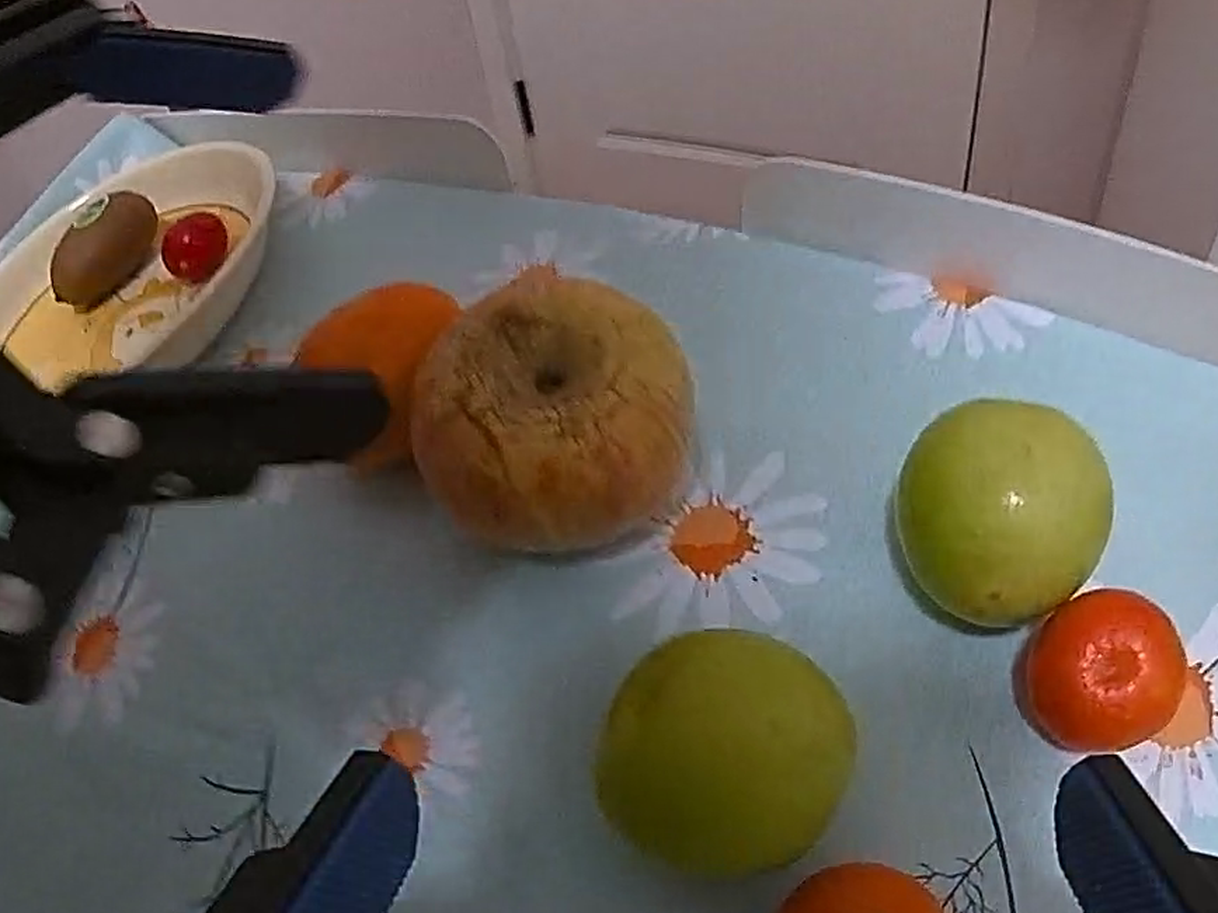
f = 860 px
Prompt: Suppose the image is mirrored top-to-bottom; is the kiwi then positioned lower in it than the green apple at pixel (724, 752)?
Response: yes

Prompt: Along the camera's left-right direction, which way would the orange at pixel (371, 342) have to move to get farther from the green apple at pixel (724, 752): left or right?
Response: left

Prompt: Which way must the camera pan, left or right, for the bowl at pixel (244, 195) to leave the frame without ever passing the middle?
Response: right

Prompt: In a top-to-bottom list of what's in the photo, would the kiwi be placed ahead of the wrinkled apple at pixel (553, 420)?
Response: yes

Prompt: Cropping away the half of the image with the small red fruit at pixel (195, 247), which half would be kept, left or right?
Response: right

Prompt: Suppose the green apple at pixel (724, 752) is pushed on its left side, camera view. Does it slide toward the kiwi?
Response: no

